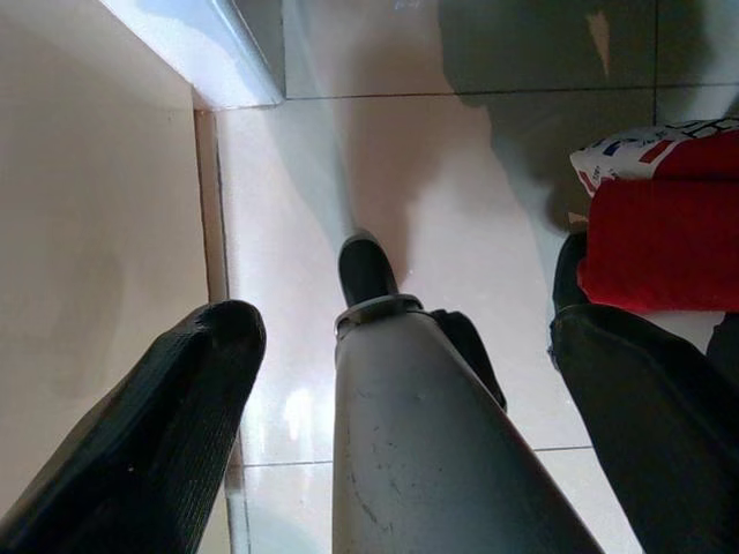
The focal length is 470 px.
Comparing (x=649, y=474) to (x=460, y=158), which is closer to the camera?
(x=649, y=474)

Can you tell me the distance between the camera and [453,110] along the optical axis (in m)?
0.586

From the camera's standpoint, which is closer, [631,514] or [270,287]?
[631,514]

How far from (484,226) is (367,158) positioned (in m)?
0.175

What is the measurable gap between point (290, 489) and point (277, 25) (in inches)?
23.86

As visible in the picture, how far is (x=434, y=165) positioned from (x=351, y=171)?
0.107 meters

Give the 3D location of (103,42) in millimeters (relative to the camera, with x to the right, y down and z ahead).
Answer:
(-197, -169, 333)

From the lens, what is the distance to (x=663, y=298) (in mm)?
350

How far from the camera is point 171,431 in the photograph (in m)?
0.064

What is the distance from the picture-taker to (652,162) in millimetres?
354

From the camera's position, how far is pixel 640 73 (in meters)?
0.587

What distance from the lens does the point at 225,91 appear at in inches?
19.99

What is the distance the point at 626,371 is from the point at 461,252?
543 millimetres

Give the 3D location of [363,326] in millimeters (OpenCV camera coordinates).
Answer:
(-7, 31, 283)

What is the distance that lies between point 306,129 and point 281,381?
33.4cm

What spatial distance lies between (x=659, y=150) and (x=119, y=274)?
429 mm

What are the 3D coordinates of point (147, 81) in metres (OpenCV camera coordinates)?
(-0.202, -0.172, 0.409)

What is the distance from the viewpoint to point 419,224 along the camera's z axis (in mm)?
608

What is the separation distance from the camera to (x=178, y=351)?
7.3cm

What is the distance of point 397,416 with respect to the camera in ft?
0.484
